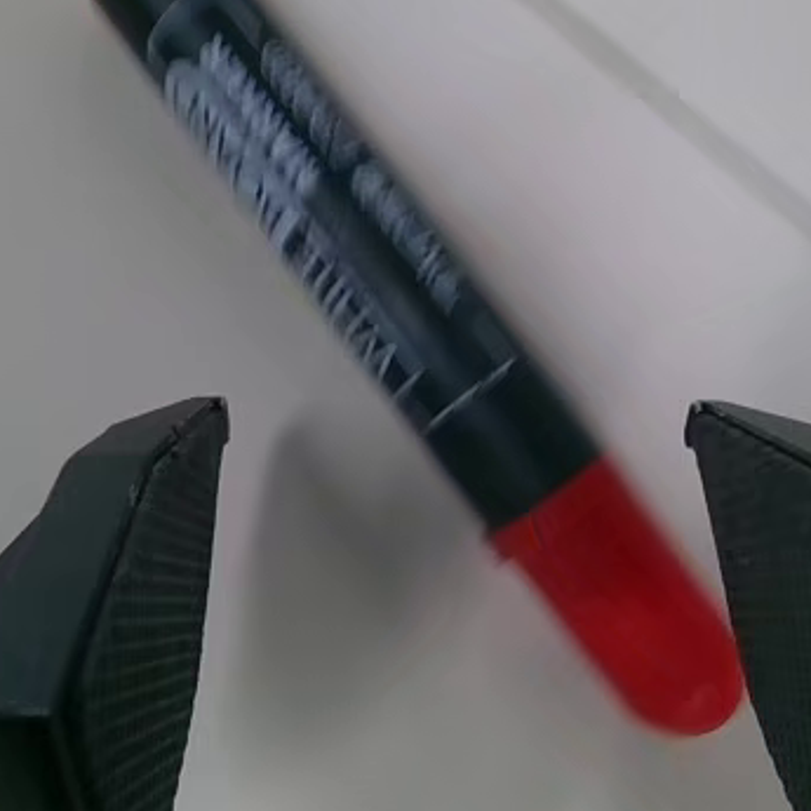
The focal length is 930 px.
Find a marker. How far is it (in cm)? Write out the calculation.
Location: (403, 304)
Edges: (358, 356), (468, 275)
Size in the image = √((468 - 358)² + (356 - 275)²) = 137 px
Physical size ≈ 1.7 cm
Depth = focal length × physical size / size in the image = 930 × 1.7 / 137 = 11.5 cm
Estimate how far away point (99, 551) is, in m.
0.07
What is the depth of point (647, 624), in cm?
10.6
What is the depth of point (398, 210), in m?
0.12
